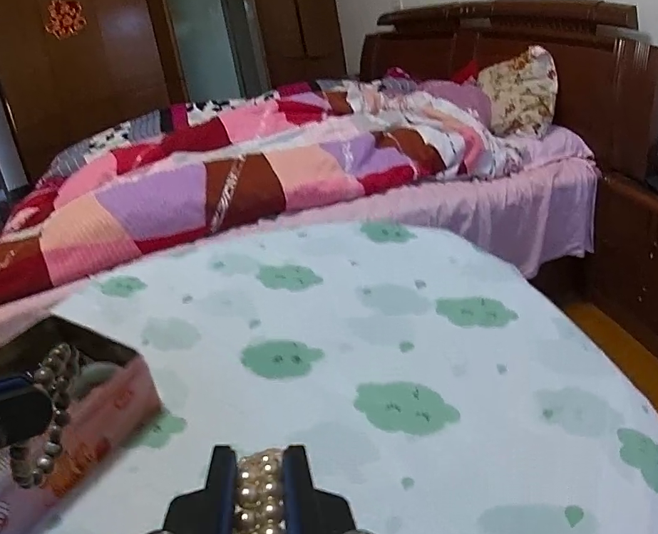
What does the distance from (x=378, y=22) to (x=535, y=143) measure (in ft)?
5.556

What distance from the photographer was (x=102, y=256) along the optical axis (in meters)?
0.834

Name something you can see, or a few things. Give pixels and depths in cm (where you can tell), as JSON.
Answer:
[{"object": "brown bracelet", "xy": [52, 448]}, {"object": "tin", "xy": [96, 433], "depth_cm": 23.8}, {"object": "bunched pearl necklace", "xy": [260, 515]}]

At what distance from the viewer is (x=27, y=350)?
31.9cm

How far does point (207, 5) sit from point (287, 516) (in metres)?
4.264

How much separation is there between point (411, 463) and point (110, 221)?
33.02 inches

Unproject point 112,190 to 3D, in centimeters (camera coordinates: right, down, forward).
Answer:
(-48.9, -19.5, 91.6)

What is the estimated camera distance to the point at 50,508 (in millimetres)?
202

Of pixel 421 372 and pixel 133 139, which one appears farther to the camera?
pixel 133 139

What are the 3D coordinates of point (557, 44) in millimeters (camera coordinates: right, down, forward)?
(883, -866, 1326)

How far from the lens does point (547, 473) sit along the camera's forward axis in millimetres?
207

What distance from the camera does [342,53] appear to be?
332.2 centimetres

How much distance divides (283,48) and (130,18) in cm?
116.1

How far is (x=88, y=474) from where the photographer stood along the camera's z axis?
0.756 ft

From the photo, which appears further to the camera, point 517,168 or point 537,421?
point 517,168

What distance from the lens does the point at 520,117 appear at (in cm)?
134.5

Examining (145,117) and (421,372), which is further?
(145,117)

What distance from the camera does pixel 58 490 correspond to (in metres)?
0.208
